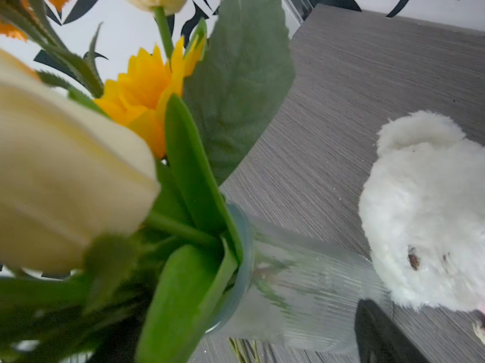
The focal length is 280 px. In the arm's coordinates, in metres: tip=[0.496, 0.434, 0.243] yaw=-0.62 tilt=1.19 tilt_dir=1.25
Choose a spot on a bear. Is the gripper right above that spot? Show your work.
Bear: pixel (439, 211)
Where the gripper would land: (423, 349)
Error right in the picture ≈ 0.052 m
Error up in the picture ≈ 0.060 m
Picture right, in the arm's axes = (cos(yaw), sin(yaw)) = (cos(-0.62), sin(-0.62)) = (0.814, -0.581)
Picture up, in the arm's axes = (-sin(yaw), cos(yaw)) = (0.581, 0.814)
Move = error right * picture right + error up * picture up = 0.052 * (0.814, -0.581) + 0.060 * (0.581, 0.814) = (0.077, 0.019) m
New position = tip + move = (0.496, 0.434) + (0.077, 0.019) = (0.573, 0.453) m
Distance to move = sqrt(0.077^2 + 0.019^2) = 0.079 m
Lined up (within 0.02 m)? 0.079 >= 0.02, so no
